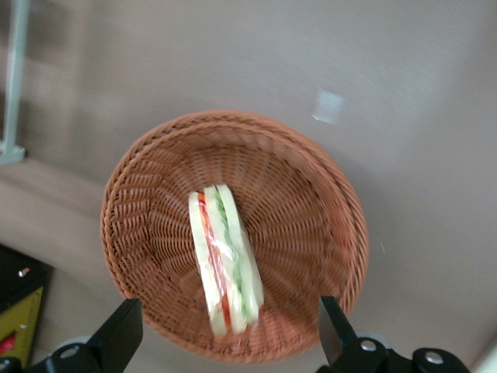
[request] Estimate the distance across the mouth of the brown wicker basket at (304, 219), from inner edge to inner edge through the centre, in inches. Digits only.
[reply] 10.8
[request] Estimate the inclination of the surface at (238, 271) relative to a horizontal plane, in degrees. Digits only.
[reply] 49
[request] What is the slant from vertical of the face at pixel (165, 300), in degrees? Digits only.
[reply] 29
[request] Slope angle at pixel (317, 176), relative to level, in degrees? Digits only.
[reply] 67
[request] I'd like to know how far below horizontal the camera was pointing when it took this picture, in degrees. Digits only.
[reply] 74
